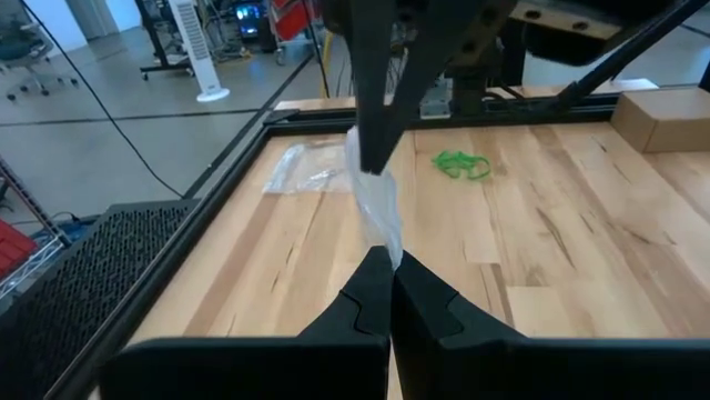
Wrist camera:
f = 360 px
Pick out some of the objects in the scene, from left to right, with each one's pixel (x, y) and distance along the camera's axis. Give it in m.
1. black perforated platform: [47, 327], 0.563 m
2. white tower fan: [188, 21], 2.854 m
3. clear plastic bag: [317, 166], 0.571 m
4. green rubber band: [450, 163], 0.530 m
5. brown cardboard box: [663, 120], 0.467 m

